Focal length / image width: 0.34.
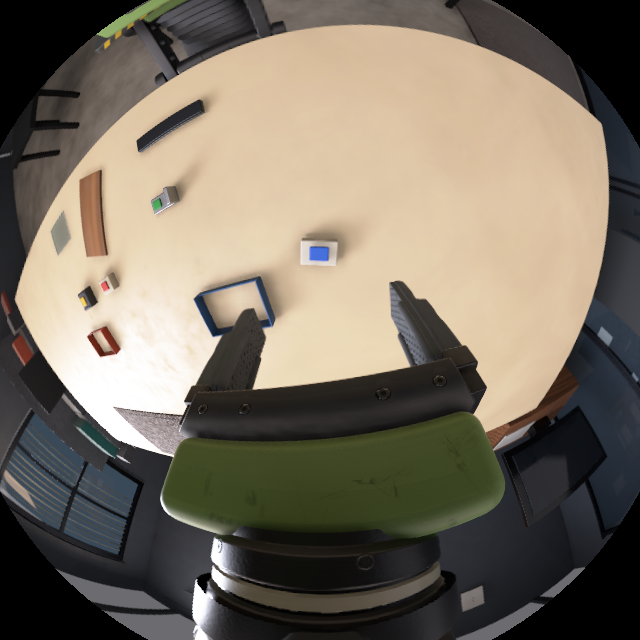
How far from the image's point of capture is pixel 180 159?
8.50 inches

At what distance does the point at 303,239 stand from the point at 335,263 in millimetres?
55

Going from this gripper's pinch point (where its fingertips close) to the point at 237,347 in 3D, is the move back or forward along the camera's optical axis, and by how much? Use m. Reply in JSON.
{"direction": "back", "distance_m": 0.039}

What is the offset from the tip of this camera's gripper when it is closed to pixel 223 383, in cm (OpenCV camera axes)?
(-4.7, 3.5, -6.1)

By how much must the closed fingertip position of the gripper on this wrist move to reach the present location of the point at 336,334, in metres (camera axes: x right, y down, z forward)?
(0.026, 0.031, 0.228)

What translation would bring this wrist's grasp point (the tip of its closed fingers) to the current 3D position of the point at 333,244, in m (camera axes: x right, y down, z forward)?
(0.015, -0.094, 0.125)

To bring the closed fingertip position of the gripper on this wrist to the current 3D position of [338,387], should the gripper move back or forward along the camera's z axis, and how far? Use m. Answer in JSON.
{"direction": "back", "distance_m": 0.089}

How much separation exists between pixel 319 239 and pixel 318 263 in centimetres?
3.3

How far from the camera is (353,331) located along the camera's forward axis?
1.240ft

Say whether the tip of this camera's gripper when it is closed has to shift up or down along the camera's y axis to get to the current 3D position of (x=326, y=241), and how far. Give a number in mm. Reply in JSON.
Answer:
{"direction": "up", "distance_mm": 98}

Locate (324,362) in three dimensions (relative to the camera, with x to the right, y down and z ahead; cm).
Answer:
(0.9, 8.2, 41.8)

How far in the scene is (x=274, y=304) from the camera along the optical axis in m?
0.35

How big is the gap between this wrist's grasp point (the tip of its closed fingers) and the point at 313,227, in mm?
180

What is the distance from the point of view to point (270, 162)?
0.23m

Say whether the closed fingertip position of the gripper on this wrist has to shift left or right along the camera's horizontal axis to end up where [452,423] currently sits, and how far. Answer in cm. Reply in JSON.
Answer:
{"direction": "right", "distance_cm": 3.1}

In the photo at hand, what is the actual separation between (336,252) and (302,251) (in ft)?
0.15

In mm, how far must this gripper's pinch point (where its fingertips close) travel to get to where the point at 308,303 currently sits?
198

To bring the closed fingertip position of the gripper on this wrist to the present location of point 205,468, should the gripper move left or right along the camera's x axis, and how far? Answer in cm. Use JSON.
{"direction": "left", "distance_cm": 3.4}

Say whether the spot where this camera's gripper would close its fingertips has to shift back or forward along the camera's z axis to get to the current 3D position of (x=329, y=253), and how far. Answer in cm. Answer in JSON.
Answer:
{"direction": "forward", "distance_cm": 13.2}

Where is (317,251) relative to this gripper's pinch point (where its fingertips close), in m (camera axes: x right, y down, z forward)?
(-0.006, -0.084, 0.125)
